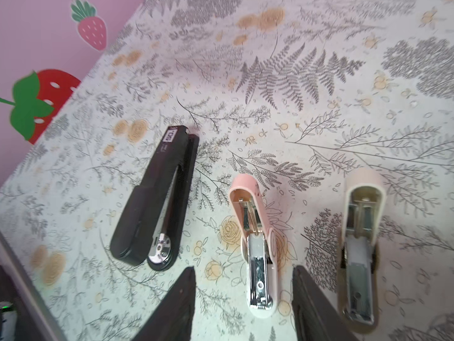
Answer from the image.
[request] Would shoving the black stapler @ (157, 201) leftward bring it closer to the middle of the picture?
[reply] no
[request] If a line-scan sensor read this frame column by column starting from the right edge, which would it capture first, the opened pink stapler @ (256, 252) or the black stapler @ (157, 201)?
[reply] the opened pink stapler
